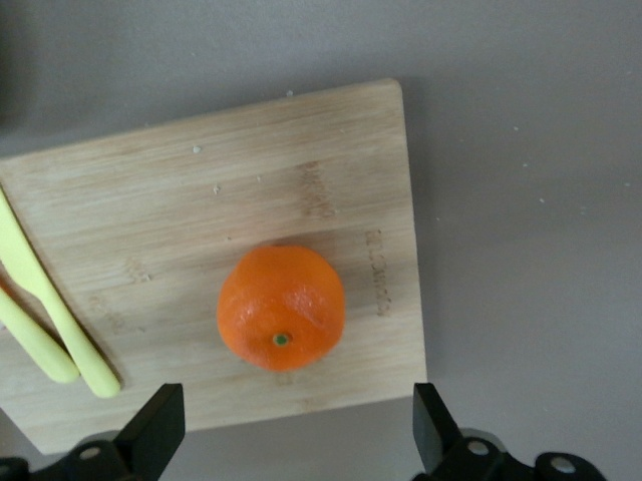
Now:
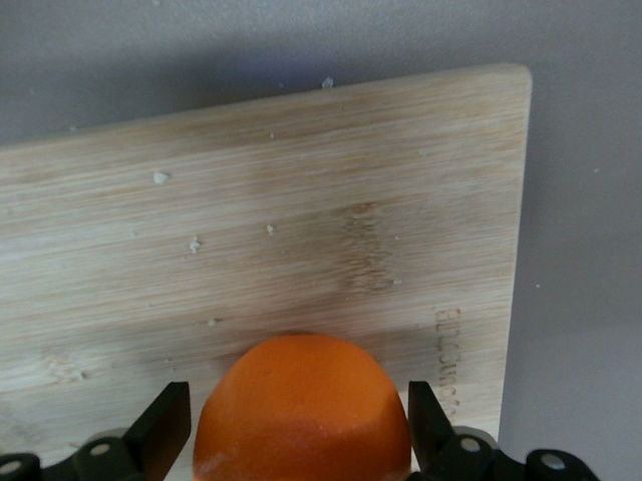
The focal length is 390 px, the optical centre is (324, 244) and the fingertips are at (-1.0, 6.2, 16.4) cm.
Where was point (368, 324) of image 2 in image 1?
[323, 240]
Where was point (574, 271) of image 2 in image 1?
[460, 207]
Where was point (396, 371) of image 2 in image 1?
[344, 273]
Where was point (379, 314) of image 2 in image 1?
[329, 233]
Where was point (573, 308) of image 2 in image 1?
[464, 234]
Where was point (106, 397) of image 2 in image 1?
[162, 293]
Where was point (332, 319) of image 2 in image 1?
[300, 236]
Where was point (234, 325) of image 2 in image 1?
[240, 241]
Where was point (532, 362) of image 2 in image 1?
[442, 274]
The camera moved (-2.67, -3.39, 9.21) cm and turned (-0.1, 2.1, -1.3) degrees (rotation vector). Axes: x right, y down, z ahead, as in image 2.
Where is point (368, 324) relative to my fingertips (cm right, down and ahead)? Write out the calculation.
In image 1: (323, 240)
Lens distortion: small
Without the rotation = (323, 240) rotated by (0.1, -2.1, 1.3) degrees = (309, 239)
Shift in y = 239 − 324 = -85 px
Pixels from centre = 239 − 244 = -5 px
Depth = (focal length × move down − pixels from centre × move ahead) ÷ shift = (390 × (-3.39) − (-5) × 9.21) ÷ (-85) = (-1322.1 − (-46.05)) ÷ (-85) = -1276.05 ÷ (-85) = 15.0 cm
Right of the camera = (x − centre x) × depth ÷ focal length = (368 − 324) × 15.0 ÷ 390 = 1.7 cm
Down from the camera = (y − centre y) × depth ÷ focal length = (324 − 244) × 15.0 ÷ 390 = 3.1 cm
Offset = (right, down, depth) − fingertips = (1.7, 3.1, 15.0) − (-1.0, 6.2, 16.4) = (2.7, -3.1, -1.4) cm
Would closing now pinch that exact spot? no
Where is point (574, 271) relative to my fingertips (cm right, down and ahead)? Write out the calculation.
In image 1: (460, 207)
Lens distortion: small
Without the rotation = (460, 207) rotated by (0.1, -2.1, 1.3) degrees = (445, 210)
Shift in x = 445 − 574 = -129 px
Pixels from centre = 445 − 324 = 121 px
Depth = (focal length × move right − pixels from centre × move ahead) ÷ shift = (390 × (-2.67) − 121 × 9.21) ÷ (-129) = (-1041.3 − 1114.41) ÷ (-129) = -2155.71 ÷ (-129) = 16.7 cm
Right of the camera = (x − centre x) × depth ÷ focal length = (574 − 324) × 16.7 ÷ 390 = 10.7 cm
Down from the camera = (y − centre y) × depth ÷ focal length = (271 − 244) × 16.7 ÷ 390 = 1.2 cm
Offset = (right, down, depth) − fingertips = (10.7, 1.2, 16.7) − (-1.0, 6.2, 16.4) = (11.7, -5.0, 0.3) cm
Would closing now pinch that exact spot? no
